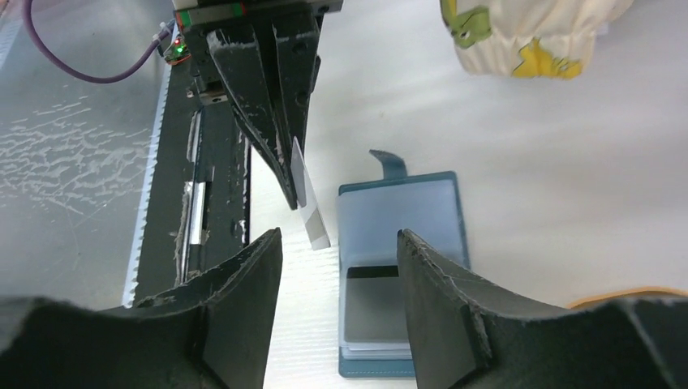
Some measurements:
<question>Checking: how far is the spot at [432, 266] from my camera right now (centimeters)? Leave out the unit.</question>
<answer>10.0</answer>
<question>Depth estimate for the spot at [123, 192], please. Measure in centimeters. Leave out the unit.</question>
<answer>39.0</answer>
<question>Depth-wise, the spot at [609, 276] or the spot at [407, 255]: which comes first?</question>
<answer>spot at [407, 255]</answer>
